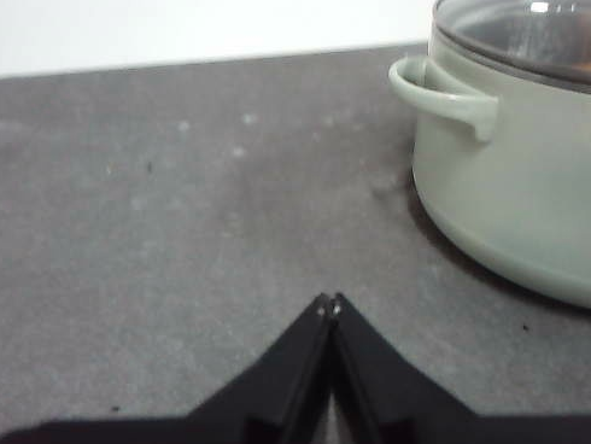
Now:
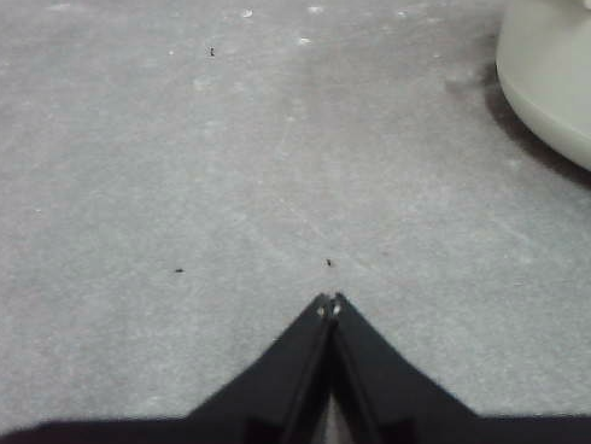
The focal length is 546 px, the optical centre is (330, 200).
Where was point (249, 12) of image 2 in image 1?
[186, 124]
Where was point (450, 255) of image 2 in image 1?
hidden
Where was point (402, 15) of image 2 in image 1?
[330, 122]
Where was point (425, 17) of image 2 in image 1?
[351, 124]
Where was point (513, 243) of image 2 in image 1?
[437, 352]
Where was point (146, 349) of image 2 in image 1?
out of view
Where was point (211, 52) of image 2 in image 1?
[149, 168]
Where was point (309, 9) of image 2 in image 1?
[243, 119]
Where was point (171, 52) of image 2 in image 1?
[109, 170]
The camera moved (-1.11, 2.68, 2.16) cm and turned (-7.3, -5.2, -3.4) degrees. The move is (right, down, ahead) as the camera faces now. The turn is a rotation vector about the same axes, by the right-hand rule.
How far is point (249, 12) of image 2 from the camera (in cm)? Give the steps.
In image 1: (186, 124)
Lens distortion: small
With the camera's turn undone = (186, 124) rotated by (7.3, 5.2, 3.4) degrees = (242, 47)
Shift in y = 47 − 12 = 35 px
Pixels from centre = 47 − 200 = -153 px
Depth = (focal length × move down − pixels from centre × move ahead) / shift = (546 × 2.68 − (-153) × 2.16) / 35 = (1463.28 − (-330.48)) / 35 = 1793.76 / 35 = 51.3 cm
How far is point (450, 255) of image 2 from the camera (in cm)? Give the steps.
In image 1: hidden, so can't triangulate
Estimated depth ≈ 27.1 cm
